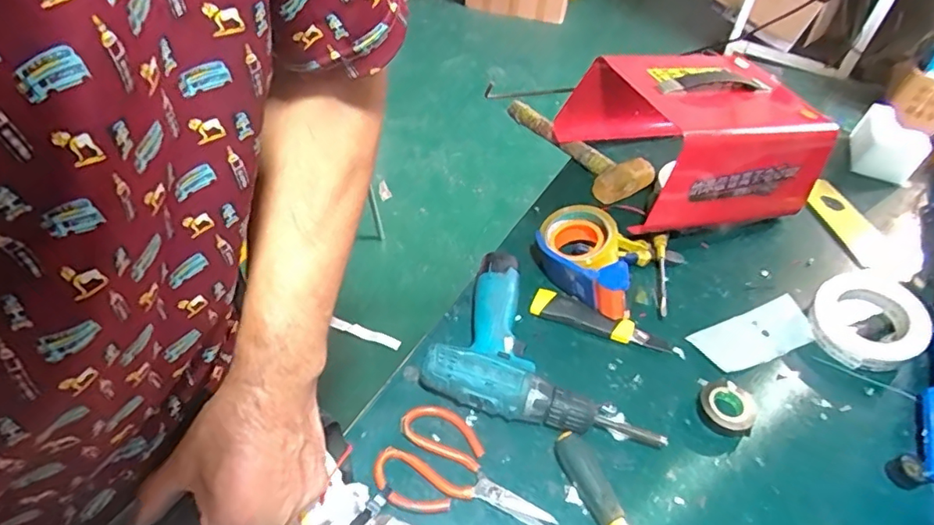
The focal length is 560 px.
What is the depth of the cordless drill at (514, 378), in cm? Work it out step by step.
Edges: (490, 252), (653, 447)
Real span parallel to the image plane: about 28.6 cm
Span in pixels = sqrt((653 - 490)^2 + (447 - 252)^2) = 254 px
Distance from the camera = focal length * real span / span in pixels = 560 * 28.6 / 254 = 63.1 cm
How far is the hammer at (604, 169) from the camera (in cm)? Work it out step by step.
Edges: (507, 111), (654, 180)
Real span parallel to the image plane: about 27.1 cm
Span in pixels = sqrt((654 - 507)^2 + (180 - 111)^2) = 162 px
Distance from the camera = focal length * real span / span in pixels = 560 * 27.1 / 162 = 93.7 cm
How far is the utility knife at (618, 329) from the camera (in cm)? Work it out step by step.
Edges: (530, 302), (683, 351)
Real span parallel to the image plane: about 19.8 cm
Span in pixels = sqrt((683 - 530)^2 + (351 - 302)^2) = 161 px
Distance from the camera = focal length * real span / span in pixels = 560 * 19.8 / 161 = 68.9 cm
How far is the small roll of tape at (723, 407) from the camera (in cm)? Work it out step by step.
Edges: (697, 407), (757, 407)
Real span parallel to the image plane: about 6.7 cm
Span in pixels = 757 - 697 = 60 px
Distance from the camera = focal length * real span / span in pixels = 560 * 6.7 / 60 = 62.5 cm
